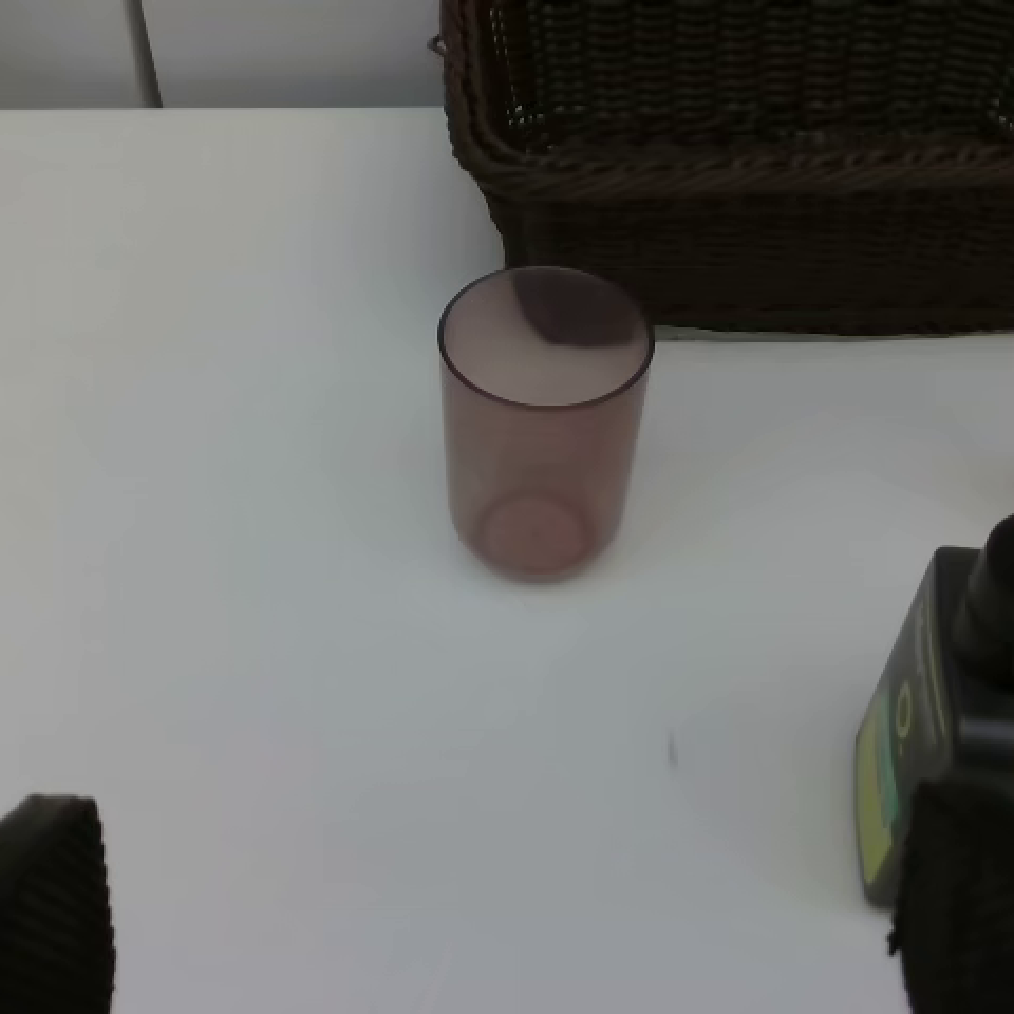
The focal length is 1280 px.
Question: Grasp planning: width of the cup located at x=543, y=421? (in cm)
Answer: About 7 cm

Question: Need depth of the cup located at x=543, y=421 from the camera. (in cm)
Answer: About 39 cm

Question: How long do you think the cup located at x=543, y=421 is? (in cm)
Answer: About 11 cm

